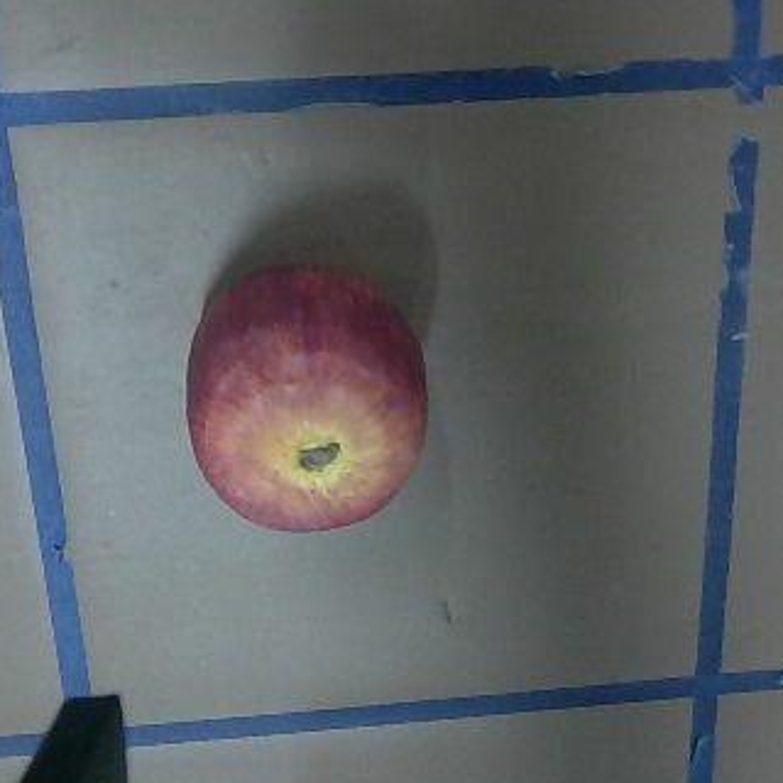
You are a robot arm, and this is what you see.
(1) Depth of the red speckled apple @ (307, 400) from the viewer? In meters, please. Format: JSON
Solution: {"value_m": 0.318}
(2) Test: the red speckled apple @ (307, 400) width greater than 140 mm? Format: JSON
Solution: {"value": false}
